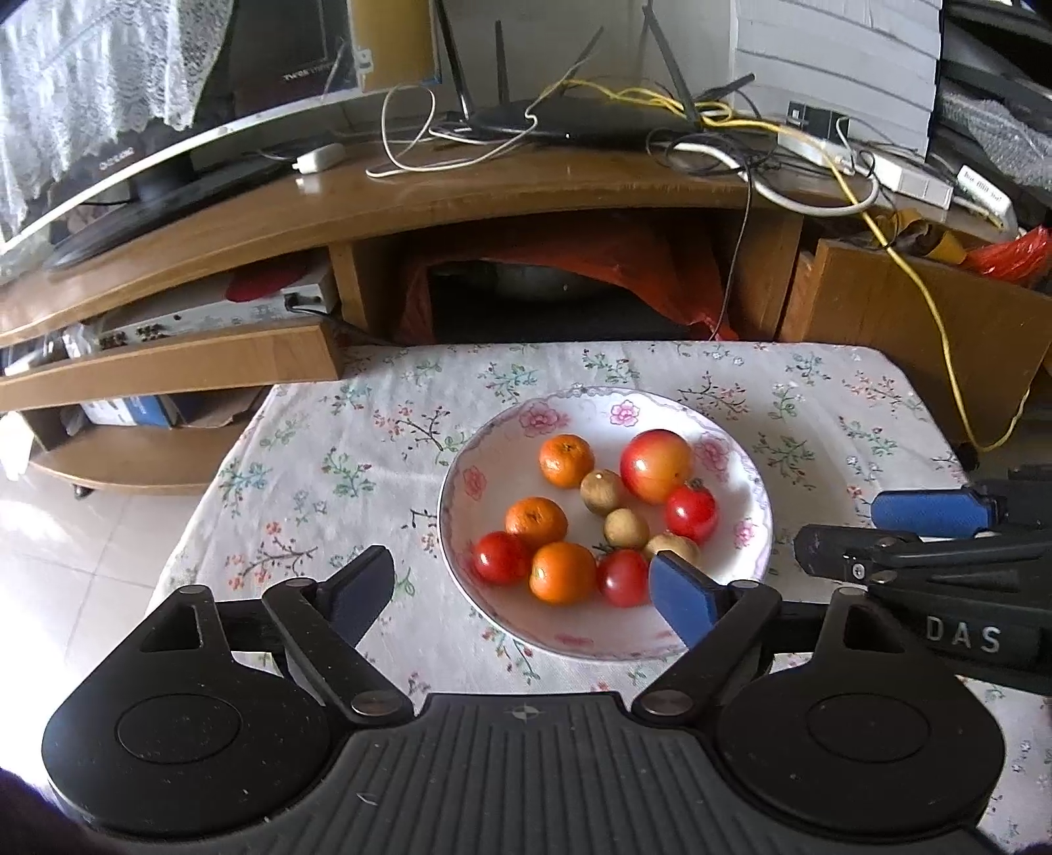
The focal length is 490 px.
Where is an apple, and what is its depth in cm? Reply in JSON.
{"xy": [656, 456], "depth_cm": 25.6}
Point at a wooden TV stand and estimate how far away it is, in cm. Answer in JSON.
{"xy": [461, 197], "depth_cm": 31.1}
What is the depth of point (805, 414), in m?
0.325
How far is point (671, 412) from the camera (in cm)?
29.7
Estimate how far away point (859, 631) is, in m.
0.077
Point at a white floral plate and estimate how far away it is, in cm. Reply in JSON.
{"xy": [743, 473], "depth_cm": 25.9}
